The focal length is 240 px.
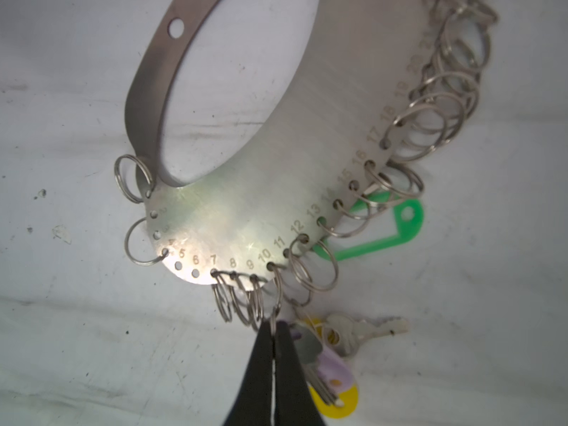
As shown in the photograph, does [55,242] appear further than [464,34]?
Yes

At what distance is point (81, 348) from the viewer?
0.138 m

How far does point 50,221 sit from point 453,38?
21.6 centimetres

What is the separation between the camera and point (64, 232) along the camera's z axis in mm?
129

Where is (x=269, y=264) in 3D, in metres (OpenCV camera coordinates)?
(-0.007, 0.022, 0.112)

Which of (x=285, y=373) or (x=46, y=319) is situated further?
(x=46, y=319)

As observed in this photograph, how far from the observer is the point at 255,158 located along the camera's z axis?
10.8 centimetres

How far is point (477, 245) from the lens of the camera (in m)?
0.105

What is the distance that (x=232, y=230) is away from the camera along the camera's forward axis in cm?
11.2

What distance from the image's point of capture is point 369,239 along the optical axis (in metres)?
0.110

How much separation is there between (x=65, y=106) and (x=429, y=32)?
0.178 meters

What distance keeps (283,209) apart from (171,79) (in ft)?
0.264

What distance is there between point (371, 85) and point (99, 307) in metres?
0.177

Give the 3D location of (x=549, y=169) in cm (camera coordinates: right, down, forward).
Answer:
(10.3, -1.6, 9.8)

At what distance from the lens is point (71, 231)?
12.9cm

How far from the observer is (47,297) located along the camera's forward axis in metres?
0.137

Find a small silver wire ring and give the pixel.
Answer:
(277,291)

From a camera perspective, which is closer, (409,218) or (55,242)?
(409,218)
